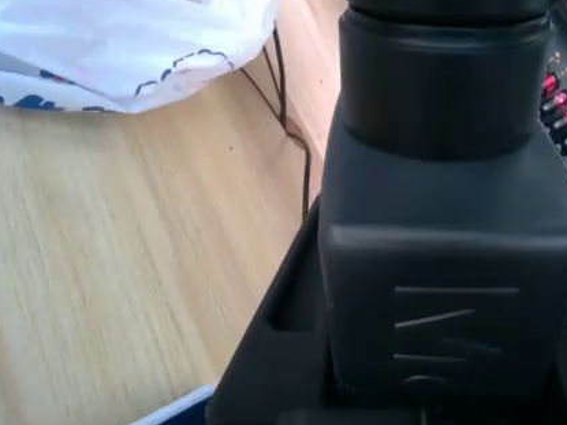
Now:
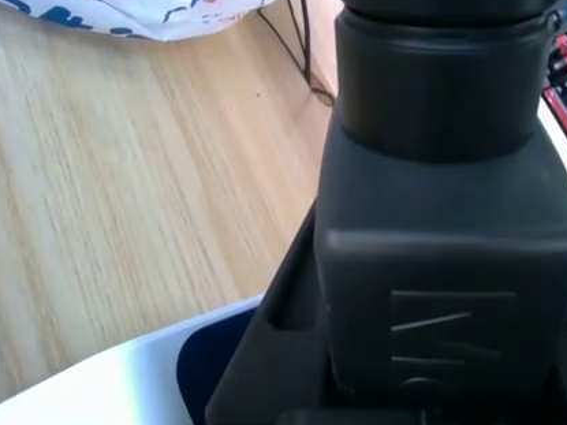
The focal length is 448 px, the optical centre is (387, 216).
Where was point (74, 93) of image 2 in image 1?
[46, 173]
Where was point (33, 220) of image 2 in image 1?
[2, 310]
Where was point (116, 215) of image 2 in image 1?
[86, 293]
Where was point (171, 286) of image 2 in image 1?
[139, 358]
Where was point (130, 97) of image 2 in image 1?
[102, 169]
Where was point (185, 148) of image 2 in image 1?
[156, 214]
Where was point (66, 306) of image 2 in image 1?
[33, 394]
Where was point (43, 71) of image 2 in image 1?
[15, 156]
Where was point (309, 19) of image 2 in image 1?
[284, 65]
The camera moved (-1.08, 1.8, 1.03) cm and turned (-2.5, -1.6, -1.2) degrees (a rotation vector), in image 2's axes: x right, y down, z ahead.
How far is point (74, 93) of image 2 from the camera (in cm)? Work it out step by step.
Same point in image 1: (46, 173)
Lens distortion: small
With the camera's turn undone = (46, 173) rotated by (2.5, 1.6, 1.2) degrees = (65, 147)
Disparity in y = 147 - 93 = 54 px
Pixels from centre = 147 - 216 = -69 px
Depth = (focal length * move down - pixels from centre * move ahead) / disparity = (448 * 1.8 - (-69) * 1.03) / 54 = (806.4 - (-71.07)) / 54 = 877.47 / 54 = 16.2 cm
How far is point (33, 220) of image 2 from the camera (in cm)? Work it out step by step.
Same point in image 1: (2, 310)
Lens distortion: small
With the camera's turn undone = (2, 310) rotated by (2.5, 1.6, 1.2) degrees = (24, 280)
Disparity in y = 280 - 220 = 60 px
Pixels from centre = 280 - 216 = 64 px
Depth = (focal length * move down - pixels from centre * move ahead) / disparity = (448 * 1.8 - 64 * 1.03) / 60 = (806.4 - 65.92) / 60 = 740.48 / 60 = 12.3 cm
